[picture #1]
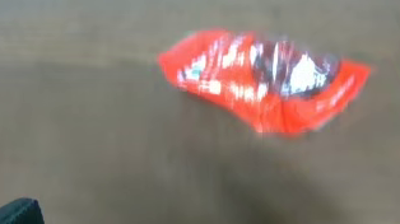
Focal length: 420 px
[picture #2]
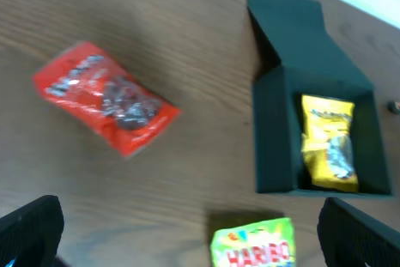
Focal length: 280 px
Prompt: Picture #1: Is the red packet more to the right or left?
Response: right

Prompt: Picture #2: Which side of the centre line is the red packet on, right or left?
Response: left

